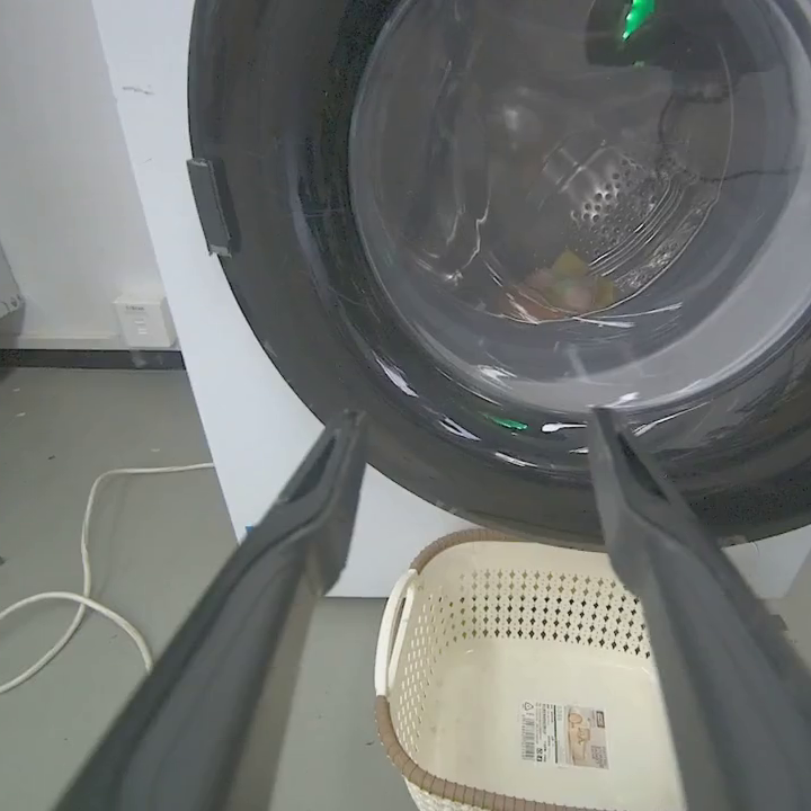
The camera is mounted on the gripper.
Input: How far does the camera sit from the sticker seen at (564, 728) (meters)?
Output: The depth is 0.531 meters.
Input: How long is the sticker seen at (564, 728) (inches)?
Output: My estimate is 3.2 inches.
